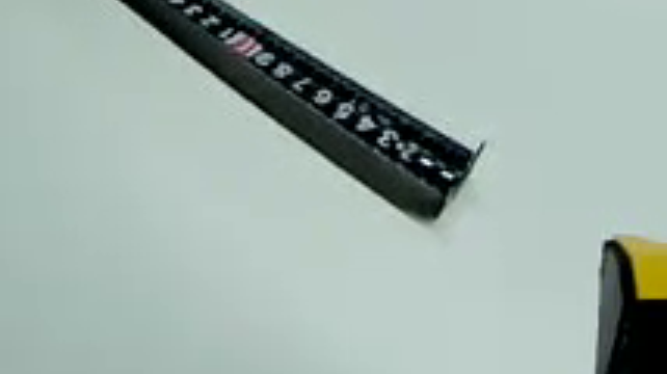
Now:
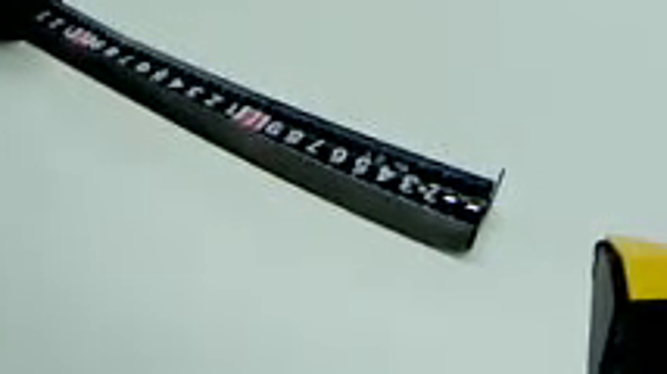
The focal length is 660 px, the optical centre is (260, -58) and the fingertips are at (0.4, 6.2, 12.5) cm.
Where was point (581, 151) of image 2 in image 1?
[572, 138]
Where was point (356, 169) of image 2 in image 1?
[338, 114]
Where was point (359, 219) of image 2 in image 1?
[333, 167]
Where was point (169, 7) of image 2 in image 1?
out of view
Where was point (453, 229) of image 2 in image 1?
[423, 193]
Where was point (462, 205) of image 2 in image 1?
[437, 170]
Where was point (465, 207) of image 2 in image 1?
[440, 173]
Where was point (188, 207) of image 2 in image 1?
[166, 125]
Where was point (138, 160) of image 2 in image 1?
[131, 74]
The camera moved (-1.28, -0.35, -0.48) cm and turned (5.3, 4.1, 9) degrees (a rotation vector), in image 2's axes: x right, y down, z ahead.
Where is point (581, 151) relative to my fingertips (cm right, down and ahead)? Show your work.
Same point in image 1: (572, 138)
Lens distortion: too large to triangulate
Depth ≈ 24.1 cm
Right of the camera ≈ 13.3 cm
Down from the camera ≈ 8.7 cm
Offset = (right, down, depth) - fingertips = (13.3, 8.7, 24.1) - (0.4, 6.2, 12.5) = (12.9, 2.5, 11.6) cm
Between the fingers? no
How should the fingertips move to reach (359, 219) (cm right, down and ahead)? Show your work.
Same point in image 1: (333, 167)
Lens distortion: too large to triangulate
Depth ≈ 23.0 cm
Right of the camera ≈ 3.7 cm
Down from the camera ≈ 10.4 cm
Offset = (right, down, depth) - fingertips = (3.7, 10.4, 23.0) - (0.4, 6.2, 12.5) = (3.3, 4.2, 10.5) cm
Between the fingers? no
